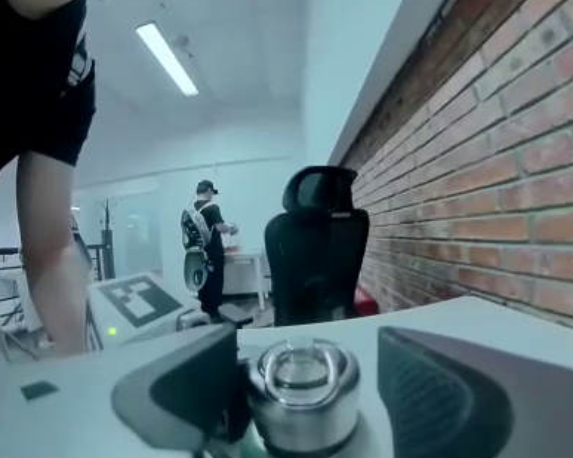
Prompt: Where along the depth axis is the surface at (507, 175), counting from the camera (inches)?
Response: The surface at (507, 175) sits about 12.3 in away.

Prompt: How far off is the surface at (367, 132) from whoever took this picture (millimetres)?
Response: Approximately 1050 mm.

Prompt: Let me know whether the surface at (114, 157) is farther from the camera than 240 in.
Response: no

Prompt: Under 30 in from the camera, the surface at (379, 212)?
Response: no

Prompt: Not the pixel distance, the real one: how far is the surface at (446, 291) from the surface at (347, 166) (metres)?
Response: Somewhere around 1.203 m.

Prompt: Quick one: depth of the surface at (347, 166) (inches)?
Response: Close to 61.6 in.

